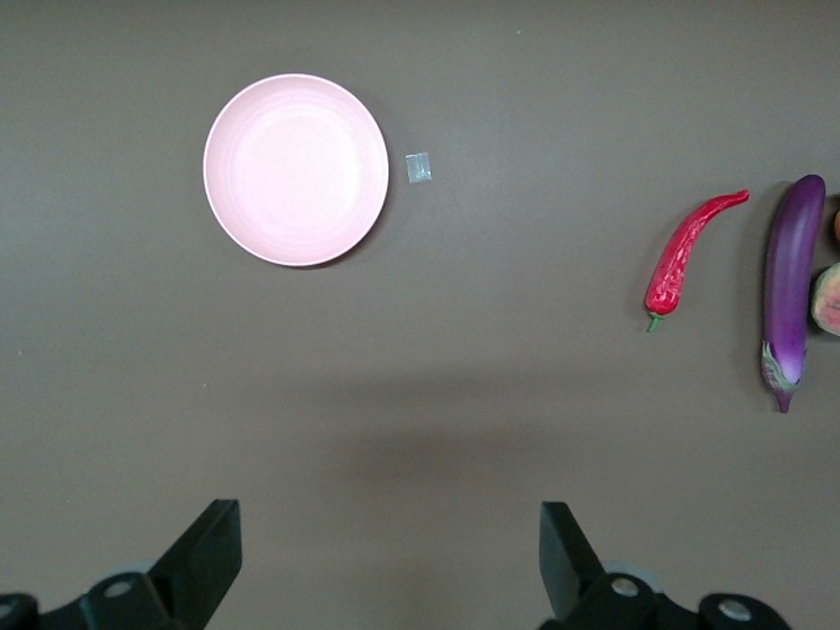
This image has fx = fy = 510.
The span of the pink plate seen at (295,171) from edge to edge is 0.199 meters.
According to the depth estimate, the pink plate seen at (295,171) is 0.553 meters from the camera.
